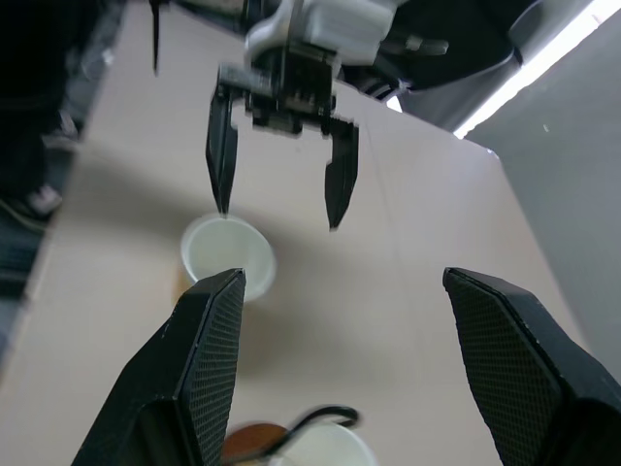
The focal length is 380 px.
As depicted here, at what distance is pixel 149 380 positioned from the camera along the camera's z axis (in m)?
0.06

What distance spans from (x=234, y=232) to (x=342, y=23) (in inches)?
7.80

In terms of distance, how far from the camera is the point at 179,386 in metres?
0.06

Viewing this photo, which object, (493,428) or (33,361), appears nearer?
(493,428)

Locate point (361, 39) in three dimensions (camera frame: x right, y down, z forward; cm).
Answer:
(3.0, -10.2, 20.3)

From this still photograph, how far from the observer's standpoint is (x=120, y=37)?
0.48 m

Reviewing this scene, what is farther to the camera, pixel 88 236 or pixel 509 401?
pixel 88 236

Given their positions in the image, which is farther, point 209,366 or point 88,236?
point 88,236

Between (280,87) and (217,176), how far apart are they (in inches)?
2.69

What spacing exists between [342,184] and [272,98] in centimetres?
7.1

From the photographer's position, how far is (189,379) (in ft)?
0.20

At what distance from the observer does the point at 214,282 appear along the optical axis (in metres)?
0.09

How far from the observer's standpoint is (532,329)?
0.225ft

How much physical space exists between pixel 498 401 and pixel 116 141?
17.19 inches

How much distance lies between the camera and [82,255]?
335 millimetres

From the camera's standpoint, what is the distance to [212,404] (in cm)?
7.1

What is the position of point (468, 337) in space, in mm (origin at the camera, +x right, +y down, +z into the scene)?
(39, 25, 91)

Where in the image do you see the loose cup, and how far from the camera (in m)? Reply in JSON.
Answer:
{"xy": [228, 254], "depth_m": 0.349}
